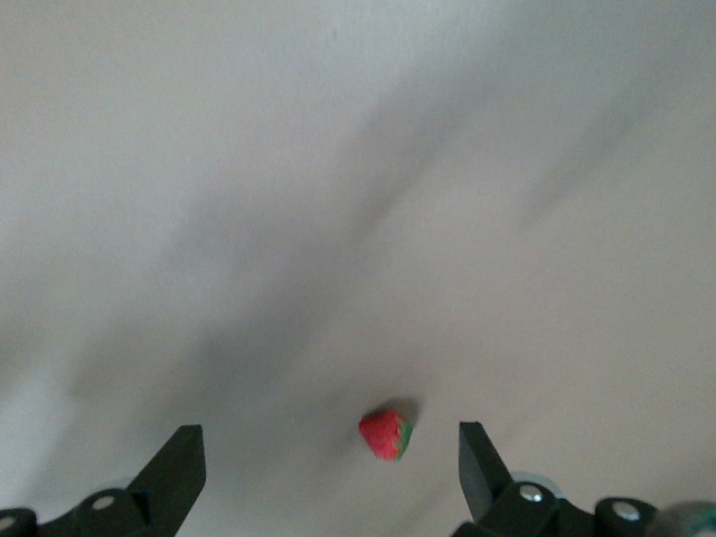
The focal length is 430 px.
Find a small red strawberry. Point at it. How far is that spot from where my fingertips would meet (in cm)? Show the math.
Where the fingertips would meet: pixel (332, 427), depth ≈ 16.4 cm
Small red strawberry: pixel (386, 431), depth ≈ 29.3 cm
Forward = object depth - fingertip depth = 29.3 - 16.4 = 12.9 cm
Right of the fingertips ≈ 2.8 cm
Down from the fingertips ≈ 5.0 cm
Straight-line distance = sqrt(forward^2 + right^2 + down^2) = sqrt(12.9^2 + 2.8^2 + 5.0^2) = 14.1 cm
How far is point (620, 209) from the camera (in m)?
0.262
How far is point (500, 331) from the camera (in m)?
0.289
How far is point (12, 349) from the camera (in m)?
0.283
